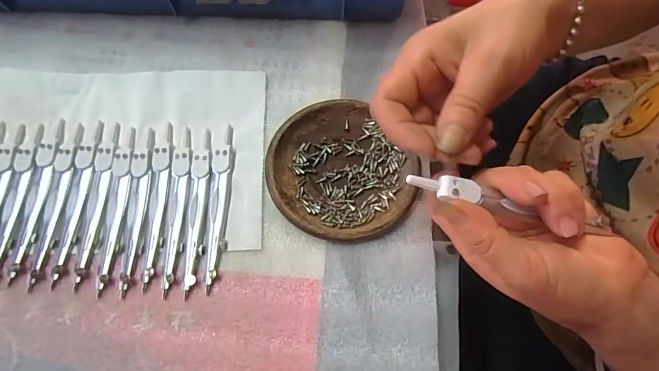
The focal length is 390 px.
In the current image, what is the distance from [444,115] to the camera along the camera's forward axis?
0.713 ft

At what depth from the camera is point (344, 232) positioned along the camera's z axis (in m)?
0.284

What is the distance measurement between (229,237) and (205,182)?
48 millimetres

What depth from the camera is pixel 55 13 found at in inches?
14.13

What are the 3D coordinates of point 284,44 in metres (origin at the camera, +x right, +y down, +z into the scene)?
(-0.040, -0.126, 0.352)

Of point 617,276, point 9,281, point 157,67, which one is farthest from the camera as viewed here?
point 157,67

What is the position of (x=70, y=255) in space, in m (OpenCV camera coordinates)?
(-0.195, 0.053, 0.294)

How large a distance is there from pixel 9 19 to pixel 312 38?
27.6 centimetres

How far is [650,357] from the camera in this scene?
0.713ft

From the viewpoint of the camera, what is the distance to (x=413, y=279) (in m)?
0.275

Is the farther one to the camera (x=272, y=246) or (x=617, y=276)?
(x=272, y=246)

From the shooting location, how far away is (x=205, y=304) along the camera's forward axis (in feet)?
0.932

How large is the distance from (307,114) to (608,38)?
271 millimetres

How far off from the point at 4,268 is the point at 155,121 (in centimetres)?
15.3

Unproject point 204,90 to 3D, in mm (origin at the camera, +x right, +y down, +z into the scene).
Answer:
(-105, -79, 328)

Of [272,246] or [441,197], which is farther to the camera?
[272,246]

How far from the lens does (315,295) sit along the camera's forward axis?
28.2 cm

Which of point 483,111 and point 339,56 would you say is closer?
point 483,111

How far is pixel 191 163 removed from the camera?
0.308 meters

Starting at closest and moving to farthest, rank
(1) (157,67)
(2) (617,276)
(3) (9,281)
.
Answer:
(2) (617,276) → (3) (9,281) → (1) (157,67)

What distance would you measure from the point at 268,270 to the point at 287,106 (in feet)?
0.452

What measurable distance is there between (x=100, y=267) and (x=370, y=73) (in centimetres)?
26.1

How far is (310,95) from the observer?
1.096 feet
